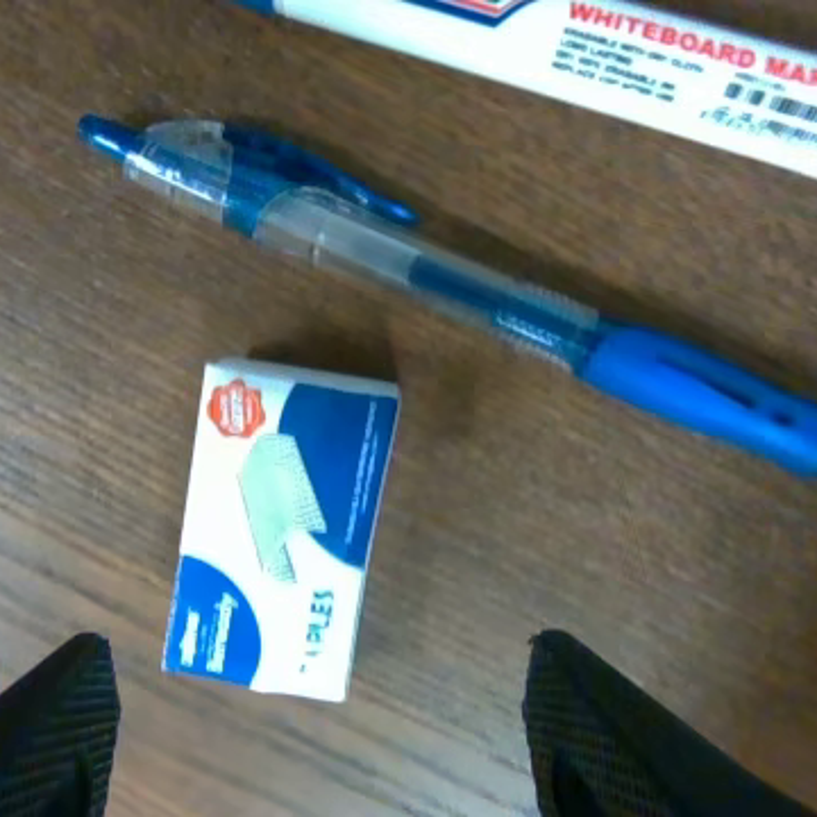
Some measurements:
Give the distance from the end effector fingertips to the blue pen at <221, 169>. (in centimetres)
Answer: 7.7 centimetres
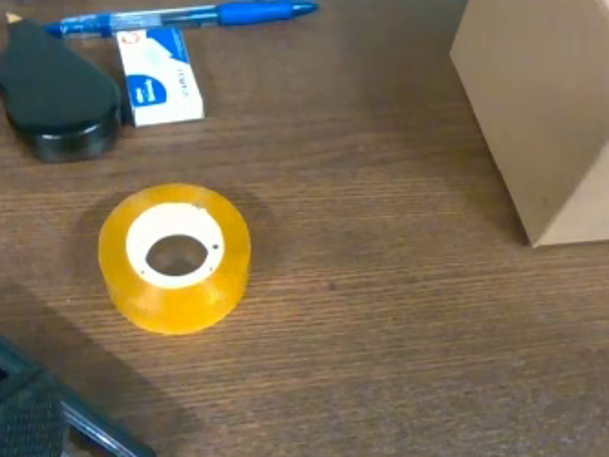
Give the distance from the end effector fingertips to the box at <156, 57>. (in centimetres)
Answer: 22.6 centimetres
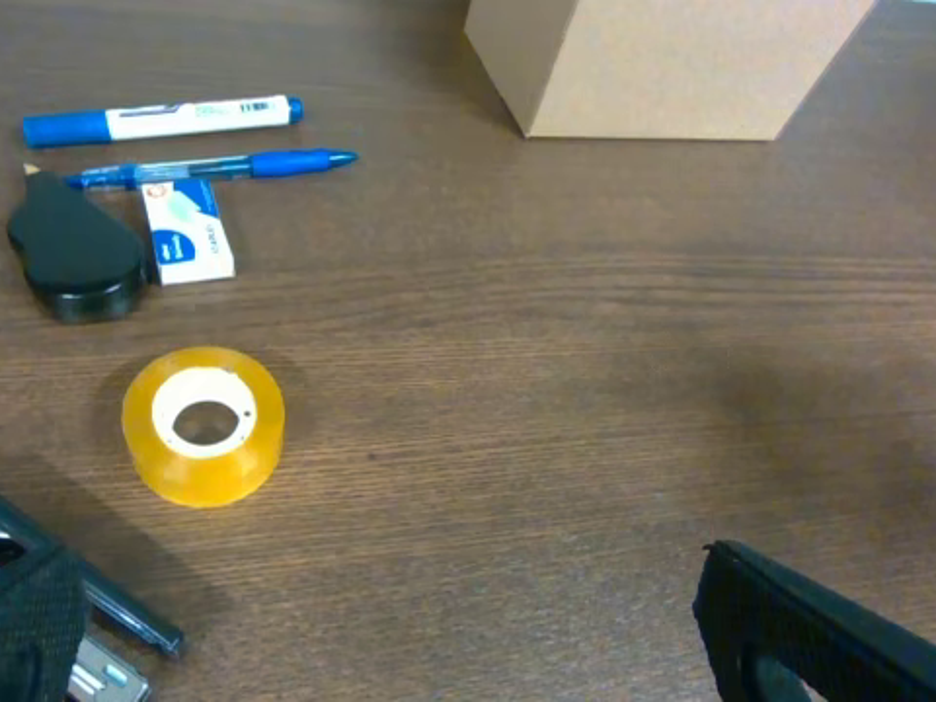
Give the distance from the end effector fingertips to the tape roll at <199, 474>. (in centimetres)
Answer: 12.8 centimetres
